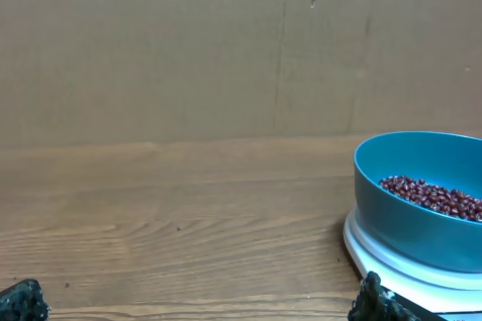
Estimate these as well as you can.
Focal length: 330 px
measured fingertip distance to the scale located at (407, 264) (inches)	10.0
